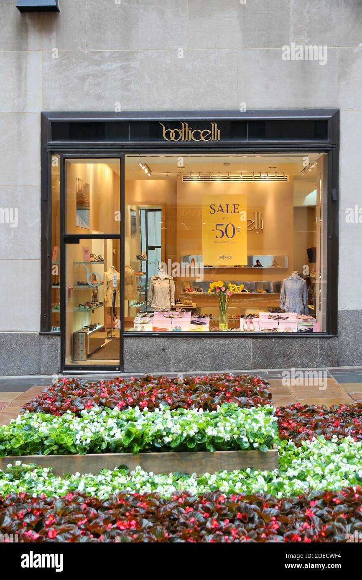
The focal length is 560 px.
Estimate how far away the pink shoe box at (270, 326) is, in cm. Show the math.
Edge pixels: (259, 325), (278, 325)
True size: about 34.7 cm
Size in the image = 278 - 259 = 19 px
Distance from the camera = focal length * true size / size in the image = 560 * 34.7 / 19 = 1022.7 cm
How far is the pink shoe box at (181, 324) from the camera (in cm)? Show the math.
Edge pixels: (170, 320), (190, 320)
True size: about 36.2 cm
Size in the image = 190 - 170 = 20 px
Distance from the camera = focal length * true size / size in the image = 560 * 36.2 / 20 = 1013.6 cm
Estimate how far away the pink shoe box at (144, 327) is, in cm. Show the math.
Edge pixels: (133, 326), (152, 327)
True size: about 34.2 cm
Size in the image = sqrt((152 - 133)^2 + (327 - 326)^2) = 19 px
Distance from the camera = focal length * true size / size in the image = 560 * 34.2 / 19 = 1008.0 cm
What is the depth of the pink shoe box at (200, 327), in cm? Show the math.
Edge pixels: (190, 327), (209, 327)
True size: about 35.1 cm
Size in the image = 209 - 190 = 19 px
Distance from the camera = focal length * true size / size in the image = 560 * 35.1 / 19 = 1034.5 cm
